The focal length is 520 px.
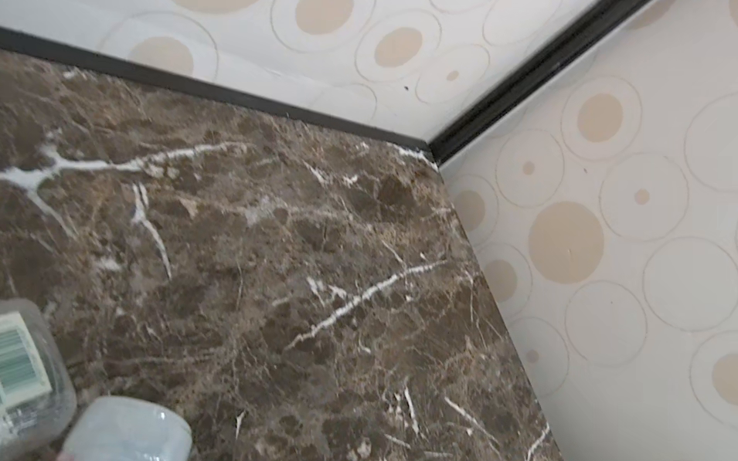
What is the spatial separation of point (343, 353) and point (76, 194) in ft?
0.738

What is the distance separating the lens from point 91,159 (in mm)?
375

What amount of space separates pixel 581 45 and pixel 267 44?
0.398m

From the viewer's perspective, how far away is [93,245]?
346 mm

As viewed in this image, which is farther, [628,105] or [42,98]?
[628,105]

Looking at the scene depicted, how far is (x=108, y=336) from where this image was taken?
1.065 feet

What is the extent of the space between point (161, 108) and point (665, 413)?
62.7 centimetres

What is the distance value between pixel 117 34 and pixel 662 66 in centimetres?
58.4

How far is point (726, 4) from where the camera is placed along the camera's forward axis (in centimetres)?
56.5

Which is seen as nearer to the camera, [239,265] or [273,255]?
[239,265]

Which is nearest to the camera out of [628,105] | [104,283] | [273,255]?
[104,283]

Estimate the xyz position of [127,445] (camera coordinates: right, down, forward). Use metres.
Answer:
(-0.111, 0.095, 0.251)

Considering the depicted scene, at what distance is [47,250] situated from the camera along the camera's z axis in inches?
12.87

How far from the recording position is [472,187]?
779mm

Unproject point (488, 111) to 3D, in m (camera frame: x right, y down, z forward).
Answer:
(0.175, -0.159, 0.740)

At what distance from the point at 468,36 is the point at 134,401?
51.7cm

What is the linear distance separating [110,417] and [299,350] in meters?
0.175

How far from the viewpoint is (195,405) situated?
1.113ft

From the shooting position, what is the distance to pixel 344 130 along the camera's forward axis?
631mm

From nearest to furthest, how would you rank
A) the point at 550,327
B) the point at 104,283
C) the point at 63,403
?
1. the point at 63,403
2. the point at 104,283
3. the point at 550,327

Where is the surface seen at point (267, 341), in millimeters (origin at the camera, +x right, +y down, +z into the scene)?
(-75, 79, 398)

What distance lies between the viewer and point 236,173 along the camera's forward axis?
0.461 meters

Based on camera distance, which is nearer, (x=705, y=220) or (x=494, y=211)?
(x=705, y=220)
